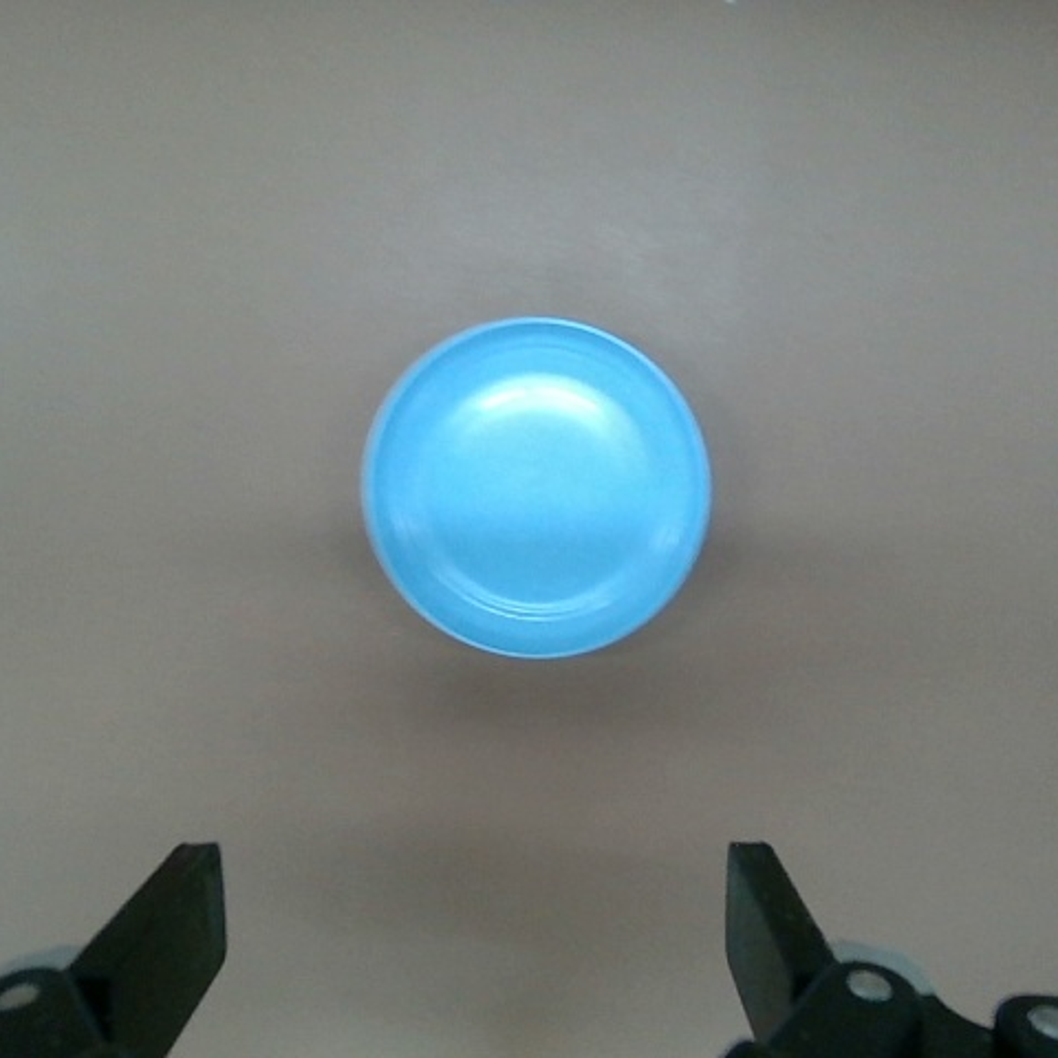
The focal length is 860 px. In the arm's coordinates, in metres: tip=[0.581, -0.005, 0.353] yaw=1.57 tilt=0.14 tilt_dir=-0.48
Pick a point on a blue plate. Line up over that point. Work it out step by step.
Blue plate: pixel (536, 474)
Going straight down, the gripper lands at: (553, 515)
Error right in the picture ≈ -0.010 m
Error up in the picture ≈ 0.024 m
Picture right, in the arm's axes = (cos(yaw), sin(yaw)) = (cos(1.57), sin(1.57)) = (0.001, 1.000)
Picture up, in the arm's axes = (-sin(yaw), cos(yaw)) = (-1.000, 0.001)
Move = error right · picture right + error up · picture up = -0.010 · (0.001, 1.000) + 0.024 · (-1.000, 0.001) = (-0.024, -0.010) m
Target = tip + move = (0.581, -0.005) + (-0.024, -0.010) = (0.557, -0.015) m
Length of the move = √((-0.024)² + (-0.010)²) = 0.026 m
Lined up already (within 0.02 m)? 0.026 ≥ 0.02, so no
